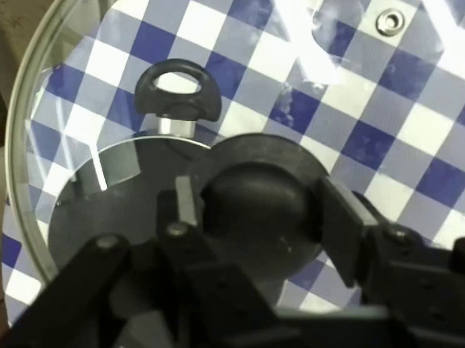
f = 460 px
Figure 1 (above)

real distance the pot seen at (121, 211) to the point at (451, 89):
0.415 meters.
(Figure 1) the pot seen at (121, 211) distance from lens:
0.215 meters.
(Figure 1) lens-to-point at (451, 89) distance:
0.505 meters.
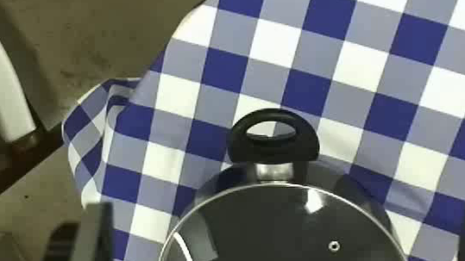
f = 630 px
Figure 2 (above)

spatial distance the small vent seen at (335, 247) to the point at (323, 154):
0.132 meters.
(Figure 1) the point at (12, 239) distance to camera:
0.590 meters.
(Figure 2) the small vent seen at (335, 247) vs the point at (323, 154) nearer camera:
The small vent seen at (335, 247).
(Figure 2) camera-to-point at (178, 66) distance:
0.688 meters.
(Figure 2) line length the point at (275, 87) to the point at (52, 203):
1.144 meters.
